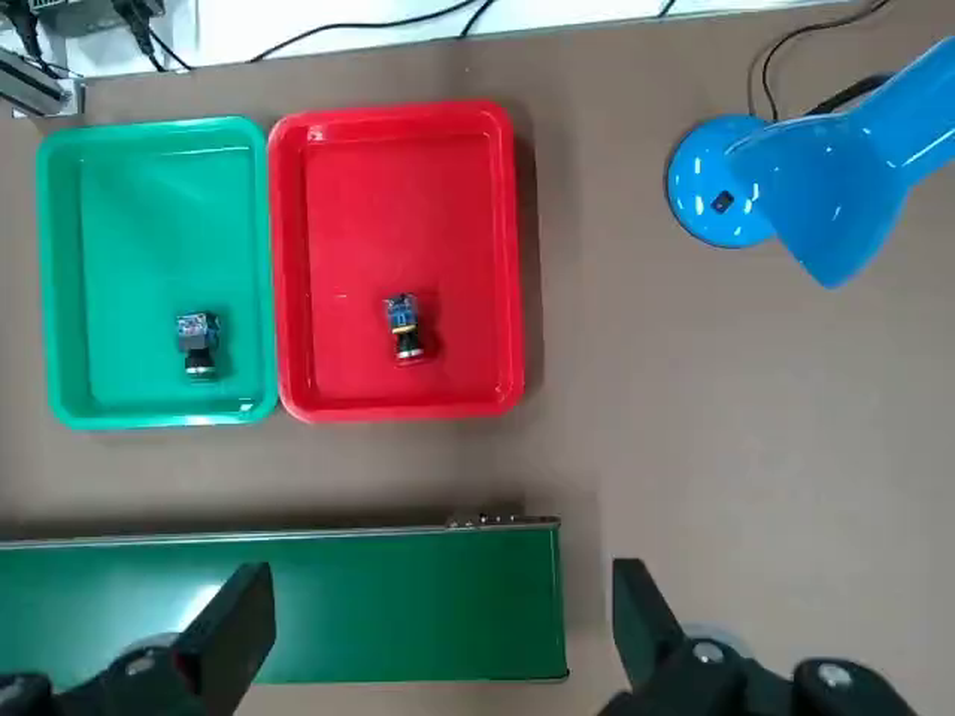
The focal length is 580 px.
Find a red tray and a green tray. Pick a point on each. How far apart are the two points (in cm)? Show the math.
Red tray: pixel (396, 202), depth ≈ 63.6 cm
Green tray: pixel (154, 209), depth ≈ 65.4 cm
Gap in the image plane ≈ 27.9 cm
Depth gap = 65.4 - 63.6 = 1.8 cm
Straight-line distance = √(gap in the image plane² + depth gap²) = √(27.9² + 1.8²) = 28.0 cm
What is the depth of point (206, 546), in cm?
58.6
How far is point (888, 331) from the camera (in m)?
0.61
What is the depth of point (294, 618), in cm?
58.1
